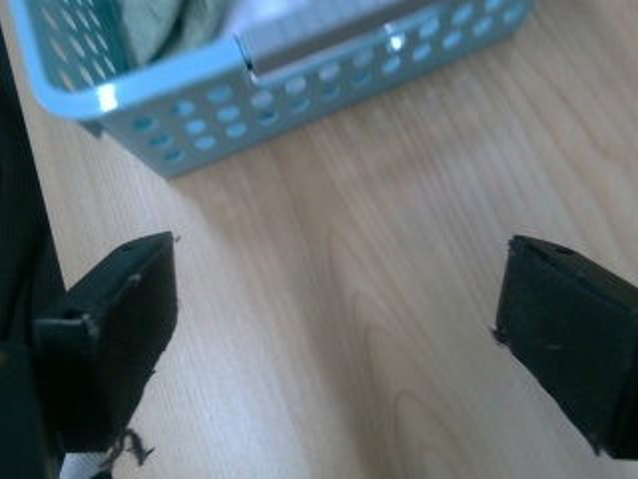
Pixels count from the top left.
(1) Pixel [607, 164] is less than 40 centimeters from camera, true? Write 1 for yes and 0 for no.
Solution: 1
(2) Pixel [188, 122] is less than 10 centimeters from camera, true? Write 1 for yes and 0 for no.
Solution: 0
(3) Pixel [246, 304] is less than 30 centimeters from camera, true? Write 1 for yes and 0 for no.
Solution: 1
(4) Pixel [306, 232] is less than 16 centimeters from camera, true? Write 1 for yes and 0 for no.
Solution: 0
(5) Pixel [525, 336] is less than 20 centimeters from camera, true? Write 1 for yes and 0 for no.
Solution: 1
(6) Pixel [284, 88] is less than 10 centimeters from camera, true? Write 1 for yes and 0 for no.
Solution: 0
